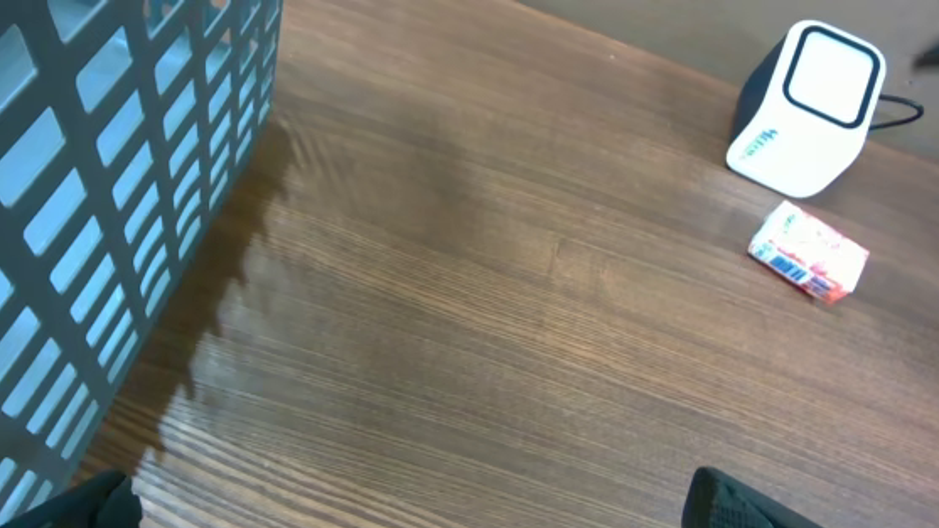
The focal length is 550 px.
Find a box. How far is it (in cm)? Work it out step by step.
Pixel: (808, 253)
Edge pixels: (791, 282), (827, 226)
Size in the image = √((827 − 791)² + (282 − 226)²) = 67 px
Real size ≈ 5.3 cm
Depth = focal length × real size ÷ size in the image = 550 × 5.3 ÷ 67 = 43.5 cm
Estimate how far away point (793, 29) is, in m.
0.47
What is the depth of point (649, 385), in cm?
36.4
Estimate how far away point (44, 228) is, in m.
0.15
